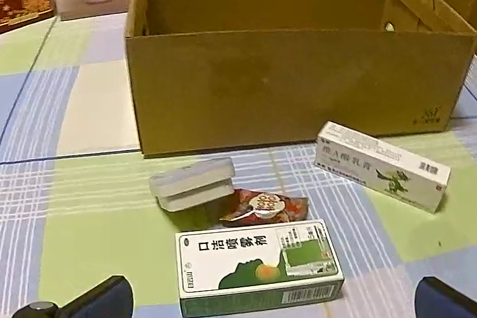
If a lid made to fit the green spray box at pixel 271,266 were put over the carton at pixel 245,49, would it be too small? Answer in JSON. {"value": "yes"}
If we cropped this photo down to only its right half, would the small white box at pixel 403,175 still be in it? Answer in JSON. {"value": "yes"}
Shooting from very close at one fixed distance, which of the carton at pixel 245,49 or the small white box at pixel 403,175 would need more photos stitched together to cover all of it? Answer in JSON. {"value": "the carton"}
